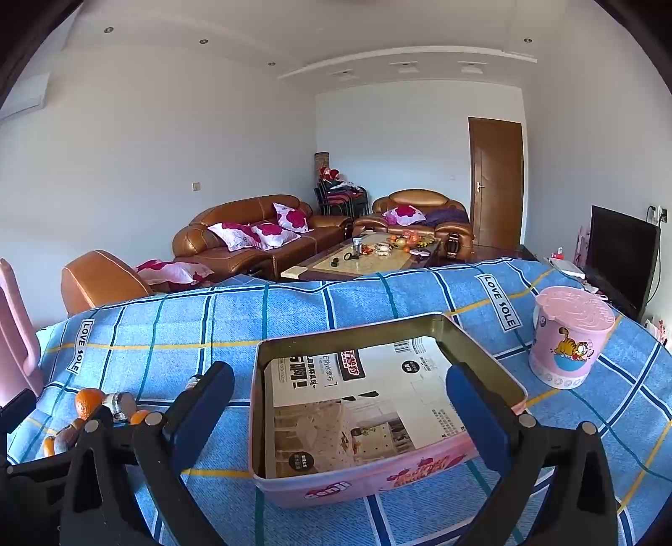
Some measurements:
Compute the depth of the surface at [450, 216] in camera coordinates. Tell me briefly. -> 306.9 centimeters, roughly.
How far is the surface at [228, 225] located from the surface at [434, 460]? Tell me briefly. -> roughly 238.6 centimeters
For the surface at [415, 411] and the surface at [440, 473], which is farther from the camera? Tell me briefly. -> It would be the surface at [415, 411].
